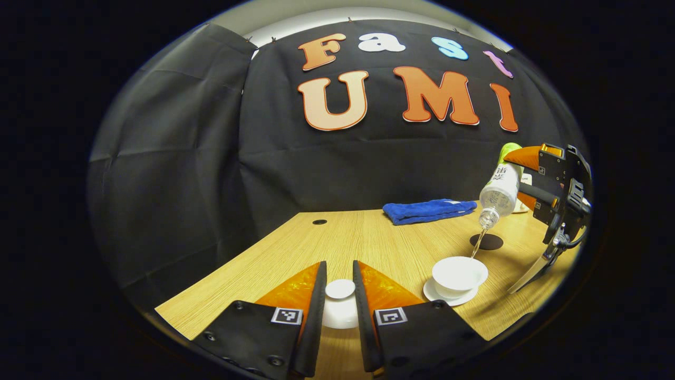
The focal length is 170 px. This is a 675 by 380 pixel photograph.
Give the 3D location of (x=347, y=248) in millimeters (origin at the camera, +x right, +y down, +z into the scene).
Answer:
(24, 152, 390)

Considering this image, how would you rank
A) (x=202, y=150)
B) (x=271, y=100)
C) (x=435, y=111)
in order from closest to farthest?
(x=202, y=150) → (x=435, y=111) → (x=271, y=100)

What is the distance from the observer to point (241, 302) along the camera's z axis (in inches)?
2.40

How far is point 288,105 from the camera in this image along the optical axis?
2.210ft

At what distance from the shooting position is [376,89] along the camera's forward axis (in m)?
0.574

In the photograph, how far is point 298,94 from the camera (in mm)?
652

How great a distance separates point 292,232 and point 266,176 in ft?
1.234

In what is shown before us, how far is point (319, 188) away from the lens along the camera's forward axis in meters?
0.746

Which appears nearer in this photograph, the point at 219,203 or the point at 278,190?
the point at 219,203

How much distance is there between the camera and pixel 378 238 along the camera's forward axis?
43.1 cm

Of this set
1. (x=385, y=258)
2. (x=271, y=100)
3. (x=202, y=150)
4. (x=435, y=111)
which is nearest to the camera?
(x=385, y=258)

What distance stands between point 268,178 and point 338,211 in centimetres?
37.8

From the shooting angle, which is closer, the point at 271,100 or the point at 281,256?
the point at 281,256

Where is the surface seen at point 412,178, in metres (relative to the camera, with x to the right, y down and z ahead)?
(0.310, -0.068, 0.645)

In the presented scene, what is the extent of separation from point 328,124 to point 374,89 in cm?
26.7

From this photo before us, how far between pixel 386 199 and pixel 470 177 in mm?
414

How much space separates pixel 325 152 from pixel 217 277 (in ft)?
2.082

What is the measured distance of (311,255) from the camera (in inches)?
13.95

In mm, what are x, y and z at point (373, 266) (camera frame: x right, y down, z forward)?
(70, 162, 293)

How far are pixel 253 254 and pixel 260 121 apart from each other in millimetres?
676

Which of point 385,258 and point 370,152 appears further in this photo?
point 370,152

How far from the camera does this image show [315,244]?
42.4cm

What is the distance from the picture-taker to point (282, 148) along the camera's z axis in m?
0.731
